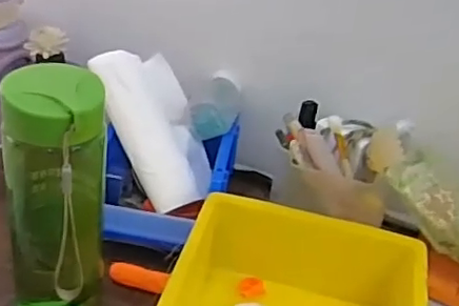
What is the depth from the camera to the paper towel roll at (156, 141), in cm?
61.5
